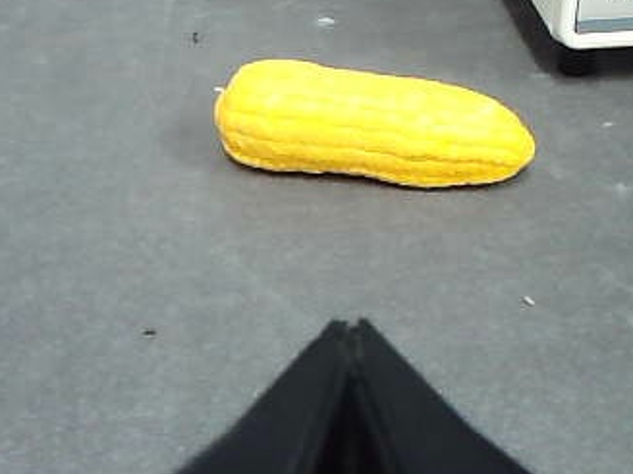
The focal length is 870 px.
In this photo, of point (489, 342) and the yellow corn cob @ (373, 122), the one closer to the camera is point (489, 342).
The camera's distance to point (120, 199) comes out to 371 mm.
The photo places point (520, 176) at a depth of 369 mm.
Between point (296, 424) and point (242, 376), the one that comes first in depth is point (296, 424).
The photo places point (508, 85) at a depth of 433 mm.
From the viewpoint of this photo, point (103, 195) is 373 mm away.
